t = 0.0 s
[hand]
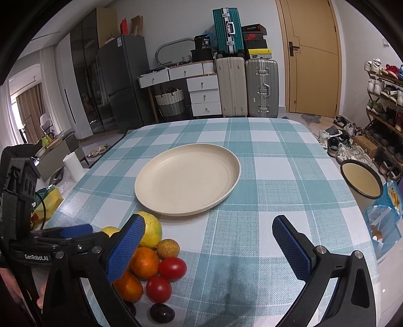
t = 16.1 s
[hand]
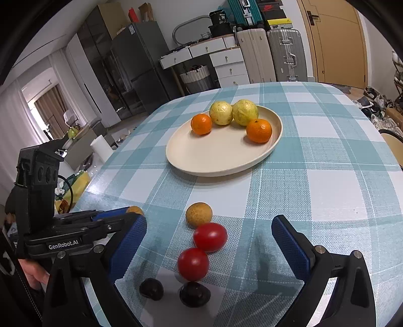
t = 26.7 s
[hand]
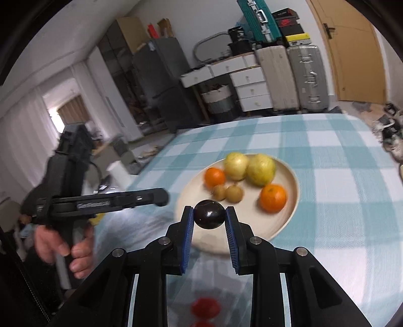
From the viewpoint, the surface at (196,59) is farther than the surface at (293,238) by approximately 155 cm.
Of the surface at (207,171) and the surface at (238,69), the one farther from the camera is the surface at (238,69).
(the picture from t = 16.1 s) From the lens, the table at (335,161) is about 16 cm away.
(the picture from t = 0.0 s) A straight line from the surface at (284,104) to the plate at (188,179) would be 213 cm long.
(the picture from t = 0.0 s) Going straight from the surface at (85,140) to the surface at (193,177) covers 325 cm.
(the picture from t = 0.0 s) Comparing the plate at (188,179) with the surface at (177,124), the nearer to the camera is the plate at (188,179).
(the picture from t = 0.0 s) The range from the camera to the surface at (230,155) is 30 cm.
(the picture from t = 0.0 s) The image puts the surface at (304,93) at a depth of 164 cm.
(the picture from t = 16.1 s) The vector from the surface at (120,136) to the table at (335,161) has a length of 228 cm.
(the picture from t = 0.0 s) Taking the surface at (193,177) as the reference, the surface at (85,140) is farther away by 203 cm.
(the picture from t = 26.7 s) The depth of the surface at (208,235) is 21 cm.
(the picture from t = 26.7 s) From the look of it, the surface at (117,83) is 208 cm from the camera.
